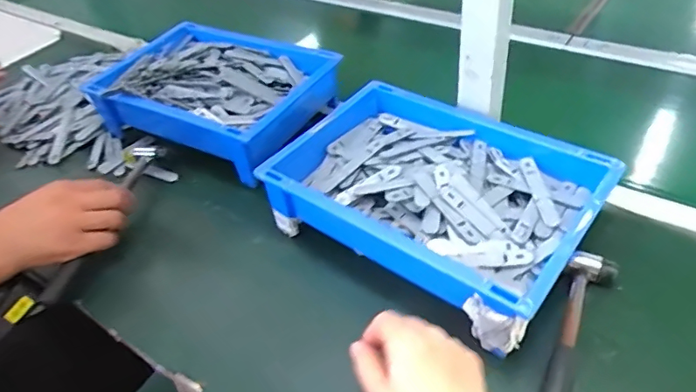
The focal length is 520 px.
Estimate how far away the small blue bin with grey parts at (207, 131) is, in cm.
73.5
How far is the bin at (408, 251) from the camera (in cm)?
55.0
